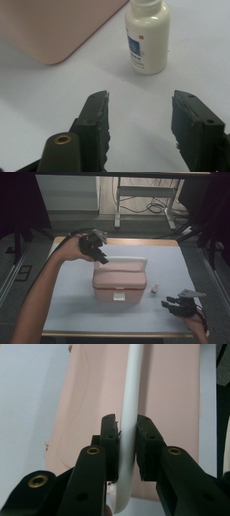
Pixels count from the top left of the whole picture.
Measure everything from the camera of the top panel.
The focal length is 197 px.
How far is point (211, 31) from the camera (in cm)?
18.3
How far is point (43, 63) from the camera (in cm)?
18.2
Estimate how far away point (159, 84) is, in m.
0.160
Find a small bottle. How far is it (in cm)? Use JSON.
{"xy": [147, 37], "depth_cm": 13.1}
